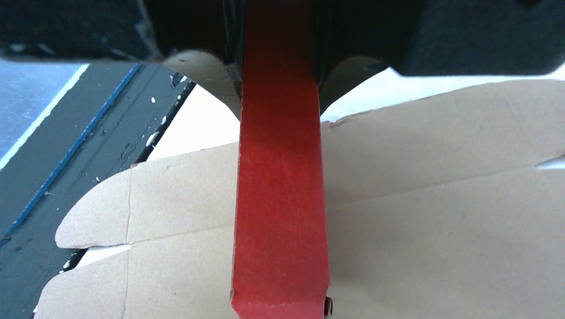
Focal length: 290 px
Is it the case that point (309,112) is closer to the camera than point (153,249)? Yes.
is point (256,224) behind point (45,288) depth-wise No.
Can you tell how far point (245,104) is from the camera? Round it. 8cm.
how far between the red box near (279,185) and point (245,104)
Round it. 3cm.
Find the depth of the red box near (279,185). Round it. 8cm.
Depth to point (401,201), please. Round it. 17cm.
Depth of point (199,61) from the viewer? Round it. 7cm.
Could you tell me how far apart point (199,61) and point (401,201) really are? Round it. 14cm.
